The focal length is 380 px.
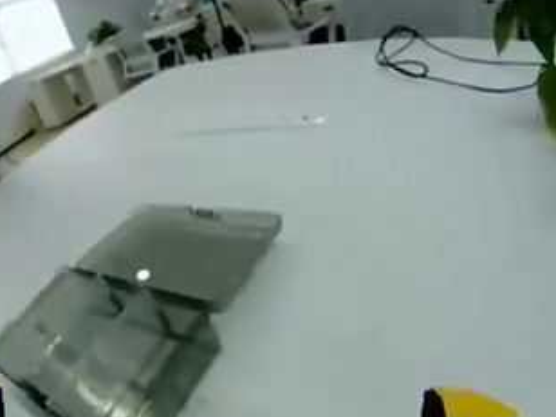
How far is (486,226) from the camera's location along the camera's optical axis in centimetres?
31.2

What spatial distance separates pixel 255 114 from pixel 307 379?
0.51 metres

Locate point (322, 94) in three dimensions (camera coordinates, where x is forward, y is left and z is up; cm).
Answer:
(67.7, -8.5, 20.6)

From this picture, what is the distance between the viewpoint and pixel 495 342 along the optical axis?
0.719 ft

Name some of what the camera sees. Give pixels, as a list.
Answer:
- box (125, 313)

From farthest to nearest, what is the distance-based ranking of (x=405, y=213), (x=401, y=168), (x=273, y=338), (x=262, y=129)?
(x=262, y=129)
(x=401, y=168)
(x=405, y=213)
(x=273, y=338)

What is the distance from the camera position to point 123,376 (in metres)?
0.25

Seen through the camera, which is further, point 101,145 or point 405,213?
point 101,145

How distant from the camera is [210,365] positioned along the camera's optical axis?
252mm

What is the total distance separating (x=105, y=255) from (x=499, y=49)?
0.53m

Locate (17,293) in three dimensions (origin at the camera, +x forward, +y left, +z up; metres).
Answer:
(0.362, 0.300, -0.099)

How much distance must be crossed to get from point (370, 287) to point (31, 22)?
18.515 feet

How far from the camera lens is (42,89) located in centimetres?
383.9

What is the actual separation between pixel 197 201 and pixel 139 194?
106 millimetres

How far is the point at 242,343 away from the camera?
0.869ft

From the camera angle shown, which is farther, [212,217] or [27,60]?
[27,60]

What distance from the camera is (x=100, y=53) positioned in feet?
10.93

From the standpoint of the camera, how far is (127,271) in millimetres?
316
